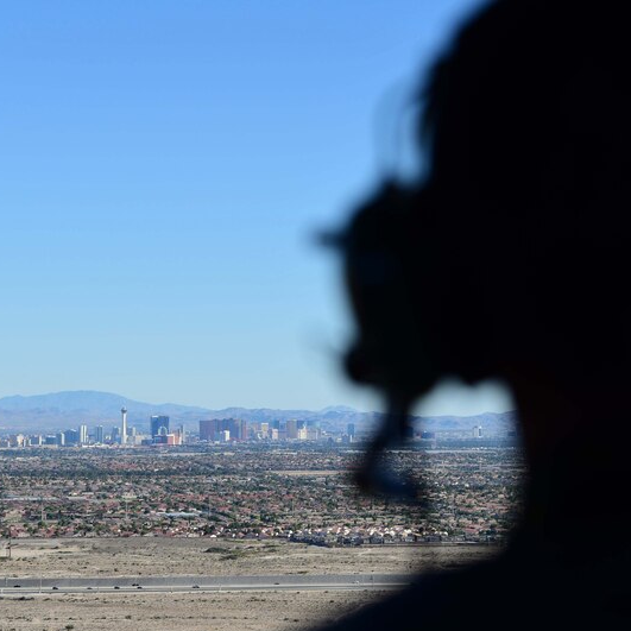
the headset ear cup located at <385, 298> camera depth: 37.9 inches
the headset ear cup located at <385, 298> max extent: 3.9 inches
